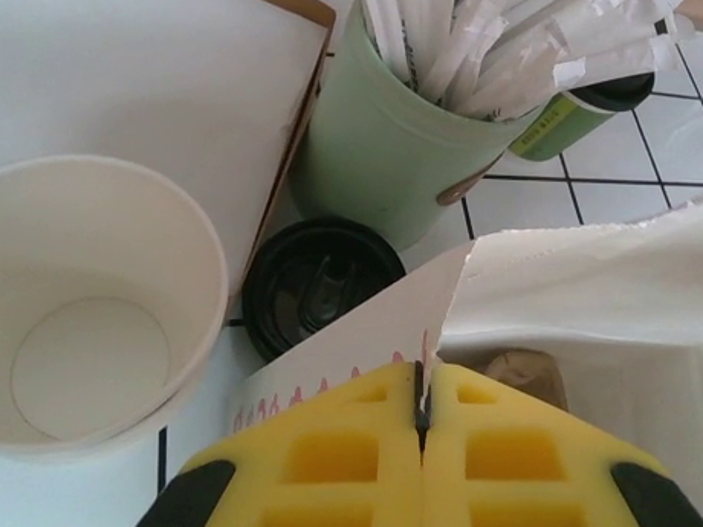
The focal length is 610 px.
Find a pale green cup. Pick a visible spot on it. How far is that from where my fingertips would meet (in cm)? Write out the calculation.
Where the fingertips would meet: at (423, 395), depth ≈ 9.4 cm
Pale green cup: at (384, 158), depth ≈ 29.7 cm
Ahead = object depth - fingertip depth = 29.7 - 9.4 = 20.3 cm
Right of the fingertips ≈ -1.6 cm
Down from the fingertips ≈ -4.3 cm
Distance = sqrt(ahead^2 + right^2 + down^2) = sqrt(20.3^2 + (-1.6)^2 + (-4.3)^2) = 20.8 cm
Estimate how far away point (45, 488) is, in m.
0.27
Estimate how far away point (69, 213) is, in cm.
20.7
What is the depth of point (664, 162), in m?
0.54
